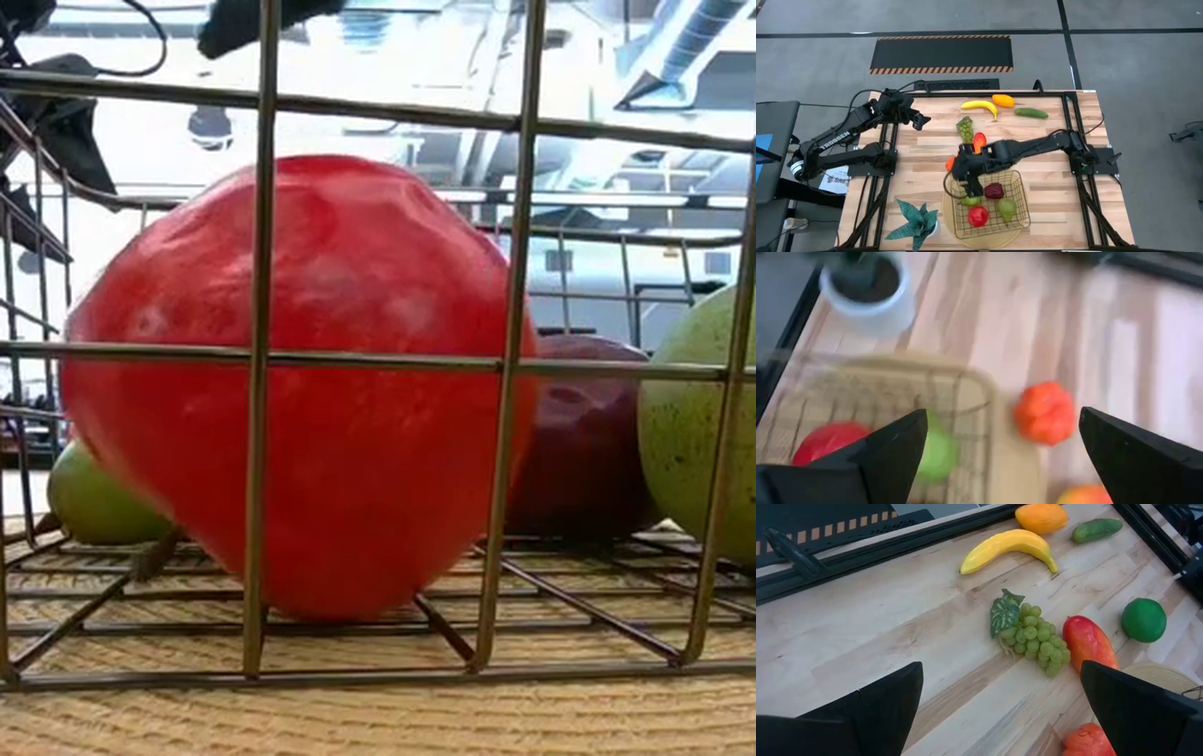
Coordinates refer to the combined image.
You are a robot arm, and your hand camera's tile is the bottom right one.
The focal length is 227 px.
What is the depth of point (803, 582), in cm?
26.6
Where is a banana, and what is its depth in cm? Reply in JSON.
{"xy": [1008, 547], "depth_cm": 38.3}
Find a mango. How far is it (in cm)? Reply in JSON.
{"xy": [1088, 641], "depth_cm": 32.8}
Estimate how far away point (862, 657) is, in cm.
26.8
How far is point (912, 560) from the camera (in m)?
0.341
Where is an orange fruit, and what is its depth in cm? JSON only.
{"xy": [1041, 517], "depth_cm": 41.9}
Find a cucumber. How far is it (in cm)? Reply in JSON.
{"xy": [1097, 529], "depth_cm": 48.4}
